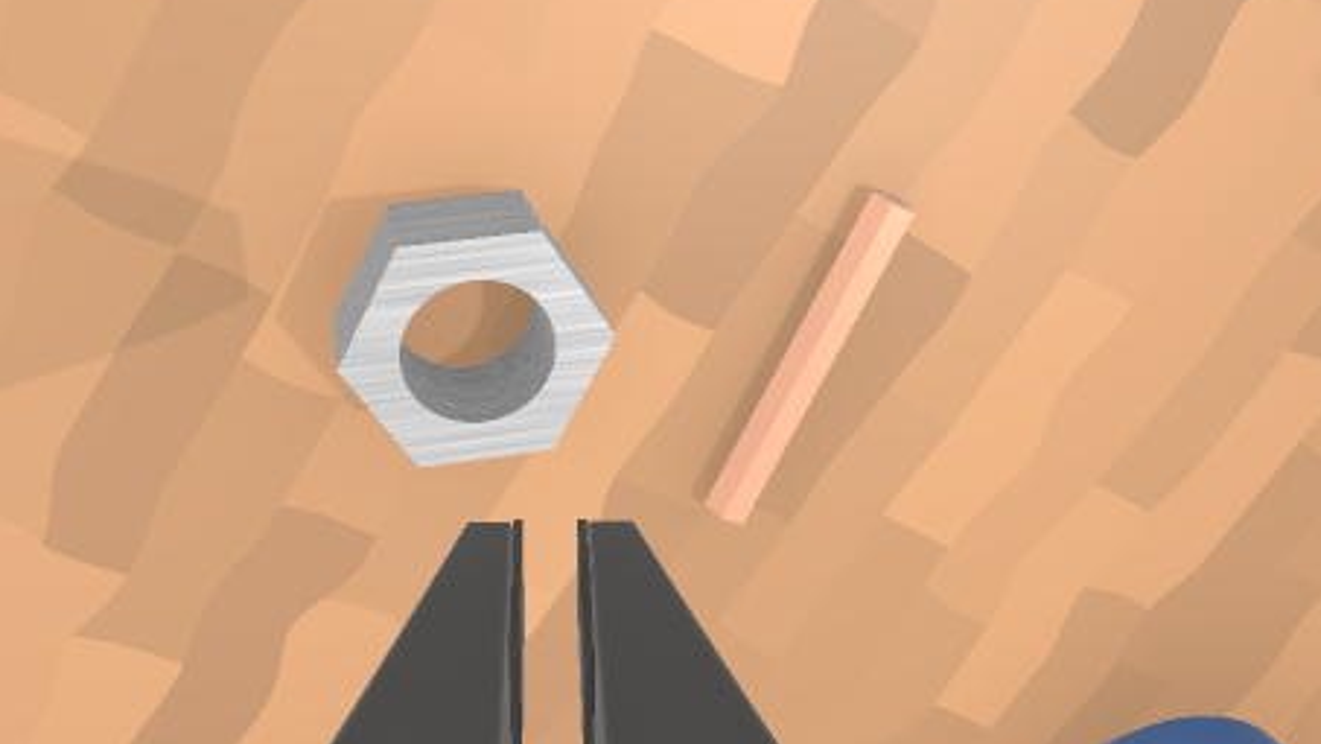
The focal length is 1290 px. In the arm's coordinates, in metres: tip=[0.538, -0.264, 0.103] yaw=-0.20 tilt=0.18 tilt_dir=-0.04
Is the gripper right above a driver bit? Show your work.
Driver bit: pixel (809, 354)
Going straight down, the gripper lands at: (456, 268)
Gap right in the picture ≈ 0.051 m
Gap up in the picture ≈ -0.015 m
Picture right, in the arm's axes = (cos(yaw), sin(yaw)) = (cos(-0.20), sin(-0.20)) = (0.980, -0.199)
Picture up, in the arm's axes = (-sin(yaw), cos(yaw)) = (0.199, 0.980)
Move = gap right · picture right + gap up · picture up = 0.051 · (0.980, -0.199) + (-0.015) · (0.199, 0.980) = (0.047, -0.025) m
Goal = tip + move = (0.538, -0.264) + (0.047, -0.025) = (0.585, -0.289) m
Distance to move = √(0.047² + (-0.025)²) = 0.053 m
Lined up (within 0.02 m)? 0.053 ≥ 0.02, so no
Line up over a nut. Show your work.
Nut: pixel (494, 389)
Going straight down, the gripper lands at: (456, 268)
Gap right in the picture ≈ 0.004 m
Gap up in the picture ≈ -0.015 m
Picture right, in the arm's axes = (cos(yaw), sin(yaw)) = (cos(-0.20), sin(-0.20)) = (0.980, -0.199)
Picture up, in the arm's axes = (-sin(yaw), cos(yaw)) = (0.199, 0.980)
Move = gap right · picture right + gap up · picture up = 0.004 · (0.980, -0.199) + (-0.015) · (0.199, 0.980) = (0.001, -0.015) m
Goal = tip + move = (0.538, -0.264) + (0.001, -0.015) = (0.539, -0.279) m
Distance to move = √(0.001² + (-0.015)²) = 0.015 m
Lined up already (within 0.02 m)? 0.015 < 0.02, so yes
